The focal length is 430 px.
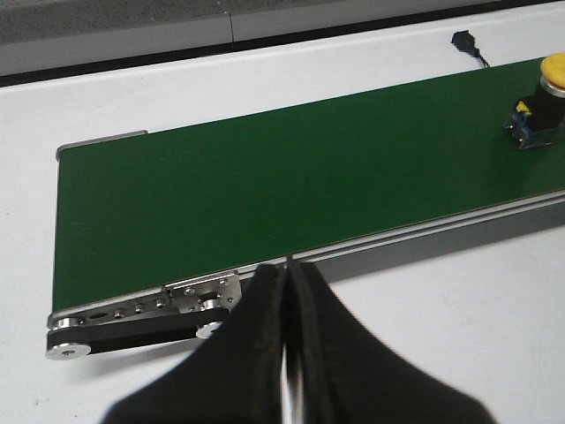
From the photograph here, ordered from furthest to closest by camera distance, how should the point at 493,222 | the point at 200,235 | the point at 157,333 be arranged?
the point at 493,222
the point at 200,235
the point at 157,333

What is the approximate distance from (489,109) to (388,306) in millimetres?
201

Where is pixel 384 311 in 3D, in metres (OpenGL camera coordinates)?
(0.085, -0.099, -0.364)

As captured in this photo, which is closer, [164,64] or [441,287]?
[441,287]

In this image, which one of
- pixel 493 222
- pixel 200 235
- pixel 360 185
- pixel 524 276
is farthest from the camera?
pixel 493 222

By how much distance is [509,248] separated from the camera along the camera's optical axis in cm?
39.4

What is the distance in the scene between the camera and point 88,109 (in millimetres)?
504

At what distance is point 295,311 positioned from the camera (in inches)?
4.05

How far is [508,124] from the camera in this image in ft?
1.244

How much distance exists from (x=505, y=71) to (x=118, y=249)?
0.391 m

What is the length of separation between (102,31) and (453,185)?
16.45 inches

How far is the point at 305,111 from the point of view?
1.328 feet

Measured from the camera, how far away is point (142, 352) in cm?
34.9

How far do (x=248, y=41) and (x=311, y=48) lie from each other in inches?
3.23

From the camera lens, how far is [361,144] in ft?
1.249

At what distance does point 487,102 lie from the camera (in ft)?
1.327

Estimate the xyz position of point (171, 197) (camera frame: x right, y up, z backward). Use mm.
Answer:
(-91, -4, -352)

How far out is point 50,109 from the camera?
504 millimetres

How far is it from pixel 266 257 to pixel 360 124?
0.157m

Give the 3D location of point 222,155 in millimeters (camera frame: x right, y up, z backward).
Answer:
(-53, 32, -376)

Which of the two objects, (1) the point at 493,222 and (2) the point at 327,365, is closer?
(2) the point at 327,365

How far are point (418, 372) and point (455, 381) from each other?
31.0cm

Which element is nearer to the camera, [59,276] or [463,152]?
[59,276]
